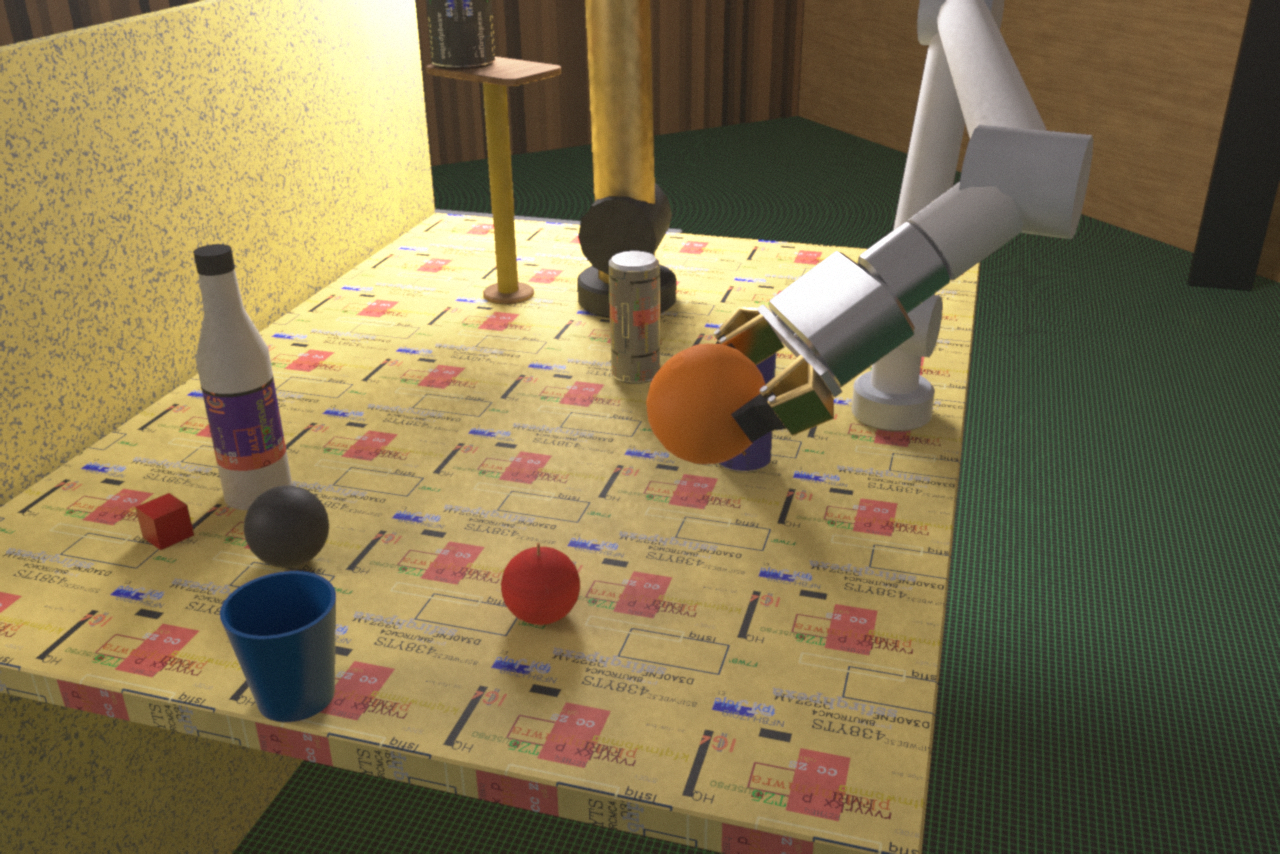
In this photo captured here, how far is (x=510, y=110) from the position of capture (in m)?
4.465

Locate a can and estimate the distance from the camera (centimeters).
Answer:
(634, 316), 120.2 centimeters

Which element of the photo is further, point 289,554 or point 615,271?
point 615,271

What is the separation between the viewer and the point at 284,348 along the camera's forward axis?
133.7 centimetres

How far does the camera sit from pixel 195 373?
1.284 meters

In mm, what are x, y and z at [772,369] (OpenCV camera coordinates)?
(118, -51, 1031)

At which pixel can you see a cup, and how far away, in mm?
(290,659), 749 mm

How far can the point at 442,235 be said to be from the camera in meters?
1.696

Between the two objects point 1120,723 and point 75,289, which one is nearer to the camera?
point 75,289

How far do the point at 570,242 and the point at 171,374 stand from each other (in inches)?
24.33

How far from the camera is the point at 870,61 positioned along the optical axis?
457.8cm

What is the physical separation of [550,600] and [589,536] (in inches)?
5.60

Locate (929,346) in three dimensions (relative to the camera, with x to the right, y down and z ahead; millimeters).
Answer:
(278, -77, 1109)

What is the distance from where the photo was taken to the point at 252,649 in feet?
2.431

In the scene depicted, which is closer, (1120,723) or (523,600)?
(523,600)

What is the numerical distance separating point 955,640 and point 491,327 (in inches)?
37.06

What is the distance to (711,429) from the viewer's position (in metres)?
0.685

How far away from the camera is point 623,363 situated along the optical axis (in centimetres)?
123.1

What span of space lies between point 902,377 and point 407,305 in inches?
25.44
